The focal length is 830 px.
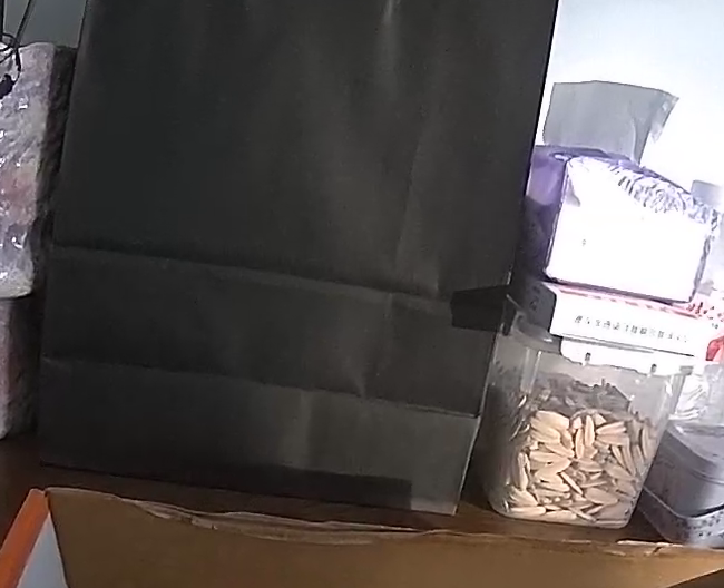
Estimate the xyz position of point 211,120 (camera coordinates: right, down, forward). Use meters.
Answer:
(-0.080, -0.096, 0.444)

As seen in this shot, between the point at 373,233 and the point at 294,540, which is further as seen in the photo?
the point at 373,233

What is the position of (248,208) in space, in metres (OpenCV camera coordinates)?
(-0.061, -0.048, 0.454)

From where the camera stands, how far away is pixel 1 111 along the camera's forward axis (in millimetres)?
420

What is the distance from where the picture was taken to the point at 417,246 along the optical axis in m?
0.461

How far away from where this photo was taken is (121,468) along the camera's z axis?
467 millimetres

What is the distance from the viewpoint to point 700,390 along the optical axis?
56.7cm

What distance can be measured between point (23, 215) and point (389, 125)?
209mm

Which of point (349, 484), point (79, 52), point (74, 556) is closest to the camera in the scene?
point (74, 556)

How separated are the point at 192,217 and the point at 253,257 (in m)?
0.041

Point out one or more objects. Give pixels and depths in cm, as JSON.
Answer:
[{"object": "seed jar", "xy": [576, 433], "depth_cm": 48.2}, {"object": "black paper bag", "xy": [300, 208], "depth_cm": 45.6}, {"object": "open cardboard box", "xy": [410, 572], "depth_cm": 31.1}]

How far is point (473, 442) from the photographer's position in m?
0.514

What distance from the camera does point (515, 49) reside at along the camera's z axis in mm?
438

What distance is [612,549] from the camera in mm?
324

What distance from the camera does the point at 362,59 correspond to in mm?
446

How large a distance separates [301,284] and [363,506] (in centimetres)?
13.6

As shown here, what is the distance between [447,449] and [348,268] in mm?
120

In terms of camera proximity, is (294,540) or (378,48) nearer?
(294,540)
